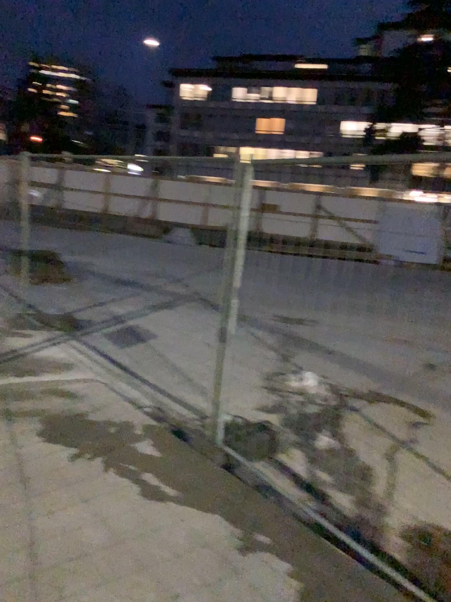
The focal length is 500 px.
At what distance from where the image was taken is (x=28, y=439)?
3.18 m

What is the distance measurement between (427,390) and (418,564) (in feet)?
8.21

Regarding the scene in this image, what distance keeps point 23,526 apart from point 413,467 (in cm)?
253

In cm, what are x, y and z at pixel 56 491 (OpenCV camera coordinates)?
(-87, 102, 259)

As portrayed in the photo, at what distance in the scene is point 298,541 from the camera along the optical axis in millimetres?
2371

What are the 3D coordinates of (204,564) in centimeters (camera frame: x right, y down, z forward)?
(-9, 114, 211)

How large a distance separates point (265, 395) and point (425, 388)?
1623mm

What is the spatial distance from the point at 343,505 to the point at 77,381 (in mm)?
2470

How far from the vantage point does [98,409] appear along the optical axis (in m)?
3.75

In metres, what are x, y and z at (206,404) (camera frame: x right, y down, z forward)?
(-0.14, 0.89, 4.03)

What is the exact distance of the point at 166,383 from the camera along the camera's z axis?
4363mm

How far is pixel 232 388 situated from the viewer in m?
4.48

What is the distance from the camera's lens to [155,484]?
8.96 feet

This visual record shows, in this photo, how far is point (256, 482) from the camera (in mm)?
2900

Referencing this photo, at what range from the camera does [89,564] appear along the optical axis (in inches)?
80.7

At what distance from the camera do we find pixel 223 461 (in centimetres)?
308

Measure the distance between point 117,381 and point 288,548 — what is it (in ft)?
8.11
